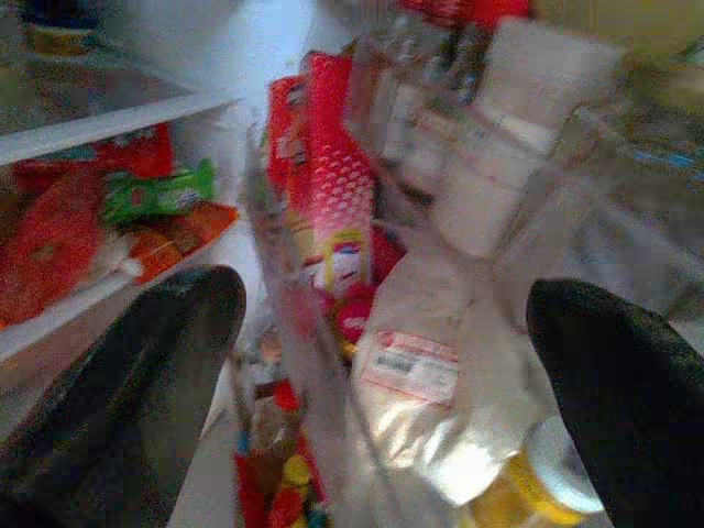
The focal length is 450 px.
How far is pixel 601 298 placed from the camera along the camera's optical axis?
8.2 cm

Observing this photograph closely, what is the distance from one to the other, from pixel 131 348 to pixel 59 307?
0.59 m

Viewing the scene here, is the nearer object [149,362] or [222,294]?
[149,362]

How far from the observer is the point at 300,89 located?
1.462 ft

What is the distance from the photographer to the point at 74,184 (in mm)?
535

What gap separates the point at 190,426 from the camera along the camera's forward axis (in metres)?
0.07

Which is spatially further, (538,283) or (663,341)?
(538,283)

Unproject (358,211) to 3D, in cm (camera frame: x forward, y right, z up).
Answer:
(47.2, 0.5, 5.1)

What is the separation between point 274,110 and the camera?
494 millimetres

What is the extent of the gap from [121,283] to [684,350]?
670 millimetres

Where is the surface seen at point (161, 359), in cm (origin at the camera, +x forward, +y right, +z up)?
(6.5, -2.8, -1.4)

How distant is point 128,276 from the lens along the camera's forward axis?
0.62 meters

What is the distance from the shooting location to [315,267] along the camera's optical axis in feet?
1.58

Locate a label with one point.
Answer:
(413, 370)

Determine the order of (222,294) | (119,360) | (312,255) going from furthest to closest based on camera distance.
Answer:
(312,255), (222,294), (119,360)

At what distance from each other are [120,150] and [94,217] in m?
0.09

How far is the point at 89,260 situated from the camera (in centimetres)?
56.1
